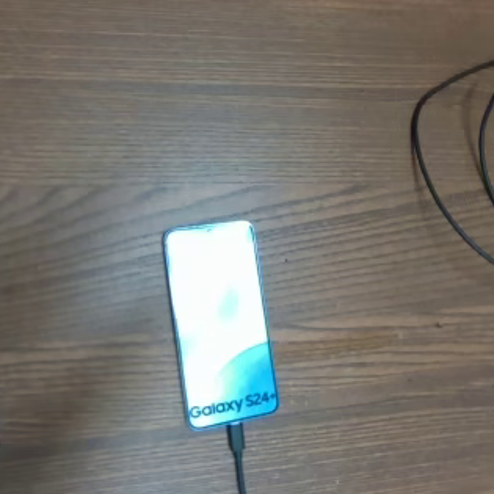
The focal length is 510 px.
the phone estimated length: 6.2 inches
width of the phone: 2.9 inches
